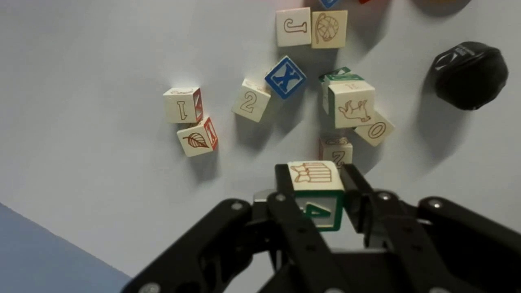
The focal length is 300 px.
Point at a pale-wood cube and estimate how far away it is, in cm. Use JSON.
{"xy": [198, 135], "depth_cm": 30.5}
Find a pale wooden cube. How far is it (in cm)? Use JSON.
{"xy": [250, 105], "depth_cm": 29.0}
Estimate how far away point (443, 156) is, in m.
0.34
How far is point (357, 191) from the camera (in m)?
0.14
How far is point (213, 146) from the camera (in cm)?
31.6
